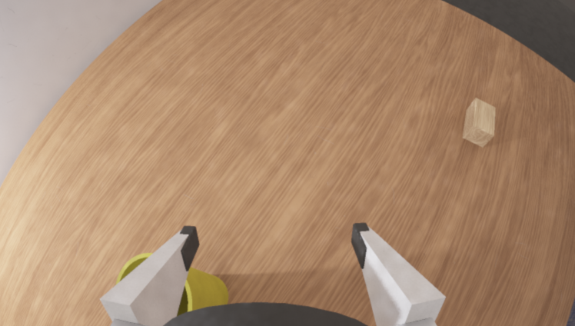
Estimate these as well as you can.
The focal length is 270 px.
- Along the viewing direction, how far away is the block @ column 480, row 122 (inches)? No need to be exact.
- 11 in.
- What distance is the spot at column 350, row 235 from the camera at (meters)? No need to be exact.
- 0.27 m.
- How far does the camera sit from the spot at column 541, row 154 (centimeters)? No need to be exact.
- 28 cm.
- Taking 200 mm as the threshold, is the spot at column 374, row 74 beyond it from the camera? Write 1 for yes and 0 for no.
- 1
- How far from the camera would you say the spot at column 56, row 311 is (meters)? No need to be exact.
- 0.25 m.
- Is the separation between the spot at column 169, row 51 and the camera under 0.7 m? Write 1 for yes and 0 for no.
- 1
